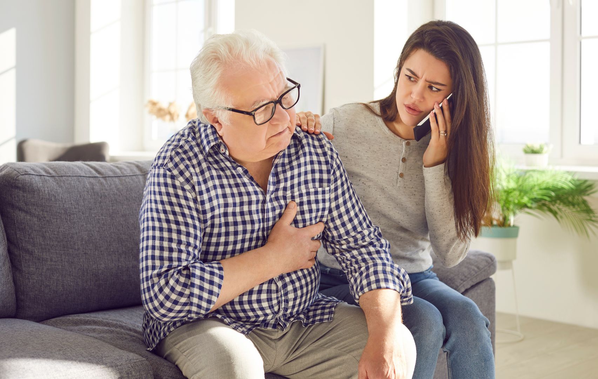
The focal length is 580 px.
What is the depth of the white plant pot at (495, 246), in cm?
302.0
